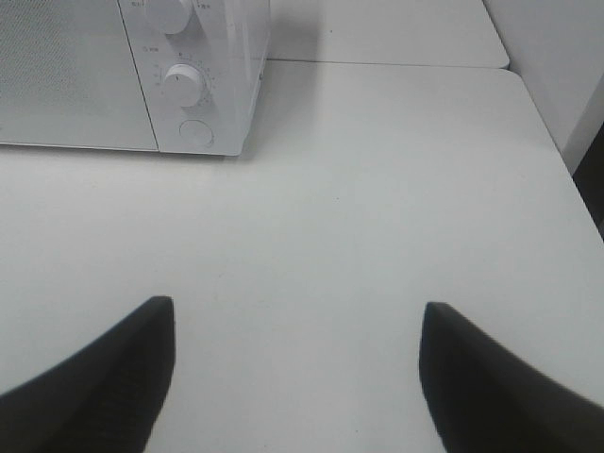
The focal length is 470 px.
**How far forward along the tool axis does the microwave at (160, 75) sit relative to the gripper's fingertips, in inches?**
14.8 inches

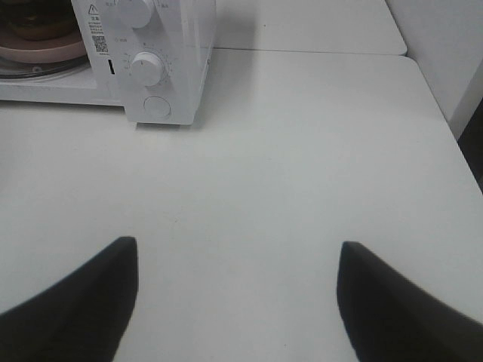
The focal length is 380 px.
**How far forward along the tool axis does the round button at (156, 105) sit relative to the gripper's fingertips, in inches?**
15.9 inches

